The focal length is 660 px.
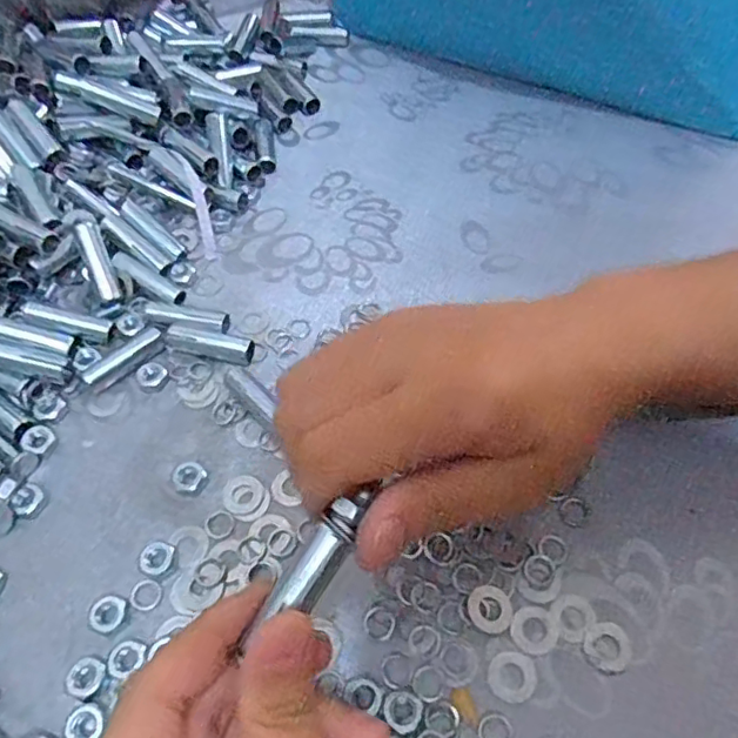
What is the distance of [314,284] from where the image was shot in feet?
1.08

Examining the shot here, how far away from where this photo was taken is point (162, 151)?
35.5 cm

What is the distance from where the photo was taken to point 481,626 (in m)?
0.23

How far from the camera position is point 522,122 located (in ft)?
1.31

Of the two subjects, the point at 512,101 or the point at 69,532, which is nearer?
the point at 69,532

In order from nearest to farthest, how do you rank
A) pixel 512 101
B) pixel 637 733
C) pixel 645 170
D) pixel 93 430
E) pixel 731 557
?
1. pixel 637 733
2. pixel 731 557
3. pixel 93 430
4. pixel 645 170
5. pixel 512 101

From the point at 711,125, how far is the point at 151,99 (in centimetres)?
32.4

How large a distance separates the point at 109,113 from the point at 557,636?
33.7cm

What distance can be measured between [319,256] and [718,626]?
0.24 metres

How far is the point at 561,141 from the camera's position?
387 millimetres

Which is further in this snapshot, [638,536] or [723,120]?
[723,120]

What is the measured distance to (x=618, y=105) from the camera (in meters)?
0.40

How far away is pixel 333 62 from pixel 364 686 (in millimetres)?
382

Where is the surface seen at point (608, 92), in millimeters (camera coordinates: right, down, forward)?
(145, -168, 400)

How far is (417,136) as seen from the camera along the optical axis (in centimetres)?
39.6

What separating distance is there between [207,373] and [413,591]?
133 millimetres

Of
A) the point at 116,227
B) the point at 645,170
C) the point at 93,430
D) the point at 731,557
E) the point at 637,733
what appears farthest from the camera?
the point at 645,170

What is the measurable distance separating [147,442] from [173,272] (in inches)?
3.68

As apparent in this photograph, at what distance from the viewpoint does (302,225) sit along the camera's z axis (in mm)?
355

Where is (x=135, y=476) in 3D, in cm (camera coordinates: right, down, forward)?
(-9.7, 4.5, 27.4)

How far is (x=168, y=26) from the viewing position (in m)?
0.43

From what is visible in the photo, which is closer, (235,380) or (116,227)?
(235,380)

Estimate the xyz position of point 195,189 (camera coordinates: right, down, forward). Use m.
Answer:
(-0.091, -0.094, 0.346)
